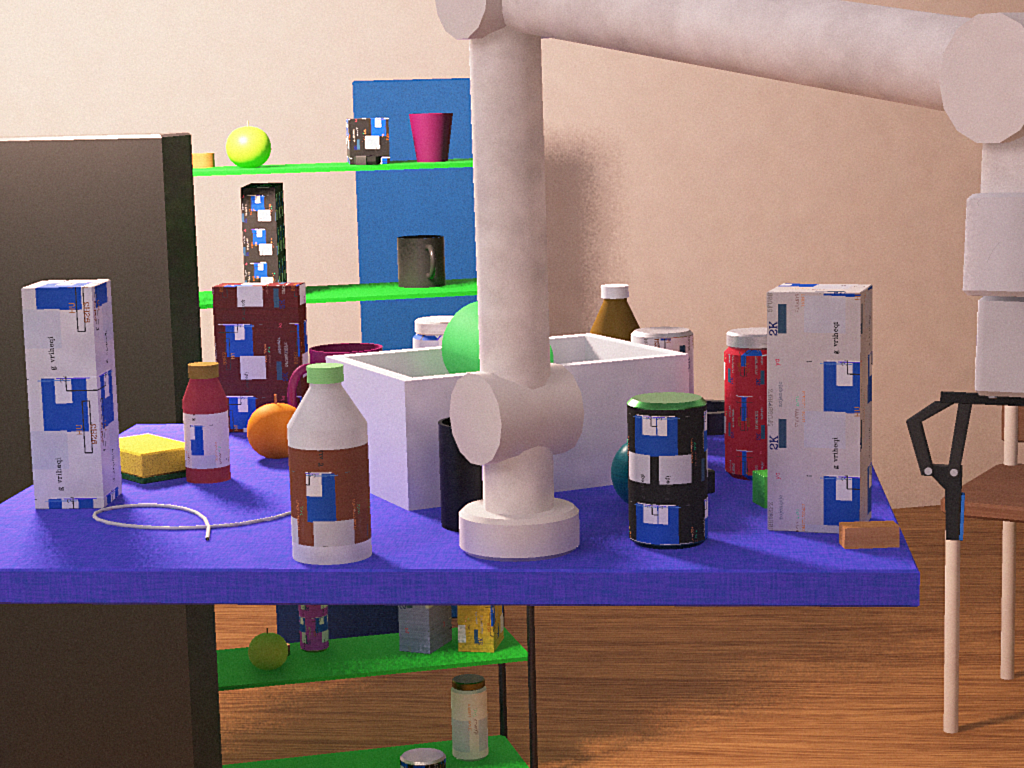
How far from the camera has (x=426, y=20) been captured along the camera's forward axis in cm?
511.1

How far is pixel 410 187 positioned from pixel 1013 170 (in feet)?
11.108

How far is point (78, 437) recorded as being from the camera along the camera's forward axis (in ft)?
5.804

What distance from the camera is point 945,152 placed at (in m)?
5.540

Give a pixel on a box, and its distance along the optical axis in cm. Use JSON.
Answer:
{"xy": [819, 406], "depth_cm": 159.3}

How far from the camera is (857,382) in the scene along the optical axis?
1.580 meters

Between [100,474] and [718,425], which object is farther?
[718,425]

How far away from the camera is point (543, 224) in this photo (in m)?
1.533

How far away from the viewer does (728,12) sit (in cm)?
128.6

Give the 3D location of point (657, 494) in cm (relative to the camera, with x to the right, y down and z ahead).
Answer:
(11.9, 9.0, 155.6)

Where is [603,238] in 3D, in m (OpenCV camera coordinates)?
(0.256, -0.407, 5.319)

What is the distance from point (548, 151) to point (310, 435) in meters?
3.789

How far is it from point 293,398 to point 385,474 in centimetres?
31.0

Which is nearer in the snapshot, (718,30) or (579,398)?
(718,30)

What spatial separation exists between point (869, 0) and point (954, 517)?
4496 millimetres

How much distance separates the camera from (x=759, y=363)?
71.22 inches

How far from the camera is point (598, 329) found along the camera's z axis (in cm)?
207.0

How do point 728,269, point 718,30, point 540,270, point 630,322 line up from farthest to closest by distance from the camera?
point 728,269 → point 630,322 → point 540,270 → point 718,30
